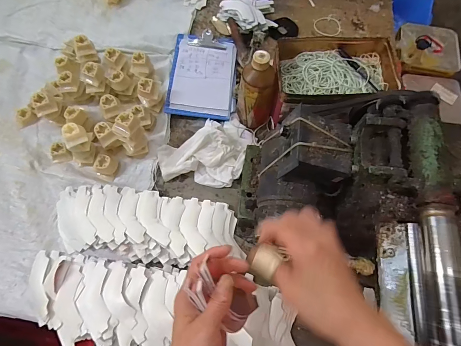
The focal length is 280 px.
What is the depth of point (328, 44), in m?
0.54
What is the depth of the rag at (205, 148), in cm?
60.0
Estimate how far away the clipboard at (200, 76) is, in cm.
67.6
